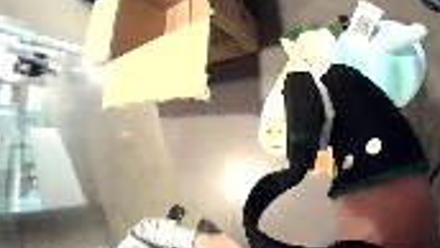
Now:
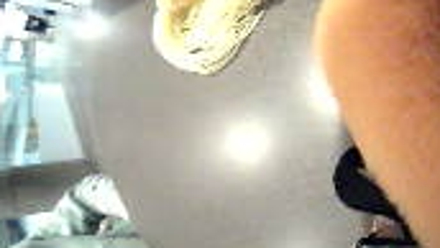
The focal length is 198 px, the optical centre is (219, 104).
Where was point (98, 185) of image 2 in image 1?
[160, 223]
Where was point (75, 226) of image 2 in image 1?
out of view
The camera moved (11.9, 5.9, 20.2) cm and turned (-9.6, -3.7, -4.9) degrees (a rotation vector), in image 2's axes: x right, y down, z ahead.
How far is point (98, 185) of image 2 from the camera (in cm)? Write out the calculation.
In image 1: (160, 223)
Lens distortion: too large to triangulate
Depth by eye ≈ 44.3 cm
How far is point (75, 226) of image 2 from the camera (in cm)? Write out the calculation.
In image 1: out of view, so can't triangulate
Depth by eye ≈ 38.7 cm
